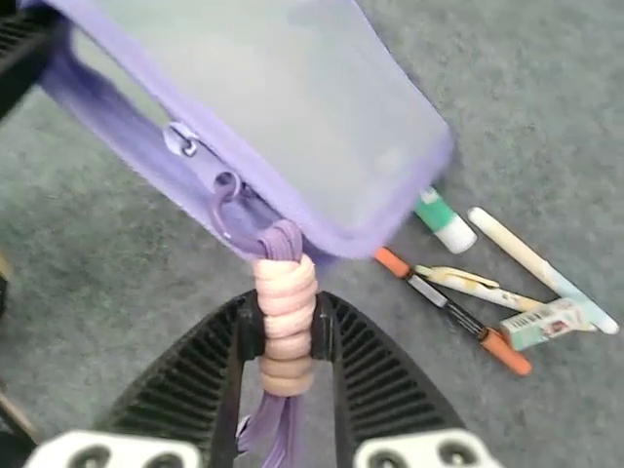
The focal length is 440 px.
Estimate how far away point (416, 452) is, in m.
0.073
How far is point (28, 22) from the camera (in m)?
0.140
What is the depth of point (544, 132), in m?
0.323
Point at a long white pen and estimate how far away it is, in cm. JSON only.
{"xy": [536, 269], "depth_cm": 31.3}
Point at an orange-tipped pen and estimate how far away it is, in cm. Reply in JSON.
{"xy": [461, 317], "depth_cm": 30.2}
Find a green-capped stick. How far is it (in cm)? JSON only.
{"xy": [445, 219], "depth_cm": 29.6}
